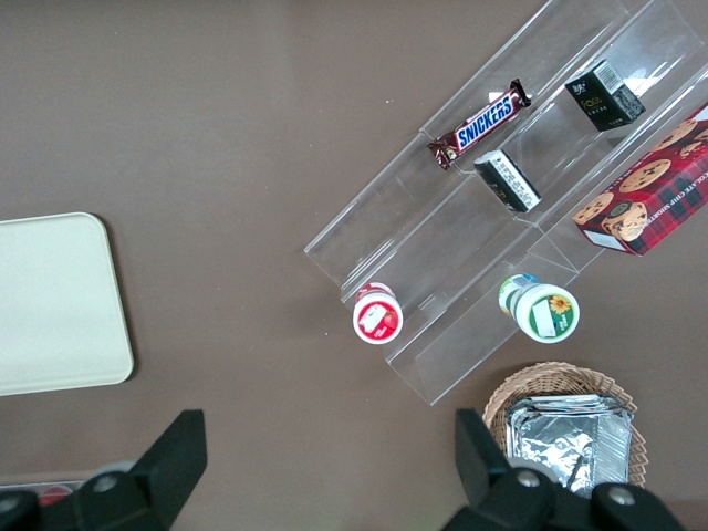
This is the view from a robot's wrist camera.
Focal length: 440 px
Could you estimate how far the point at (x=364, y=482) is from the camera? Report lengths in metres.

Roughly 0.664 m from the viewpoint.

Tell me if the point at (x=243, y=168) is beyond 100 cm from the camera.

No

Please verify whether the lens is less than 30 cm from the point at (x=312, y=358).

No

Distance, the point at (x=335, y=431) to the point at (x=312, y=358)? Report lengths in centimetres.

11.8 cm or so.

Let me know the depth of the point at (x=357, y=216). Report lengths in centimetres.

Around 60.4 cm.

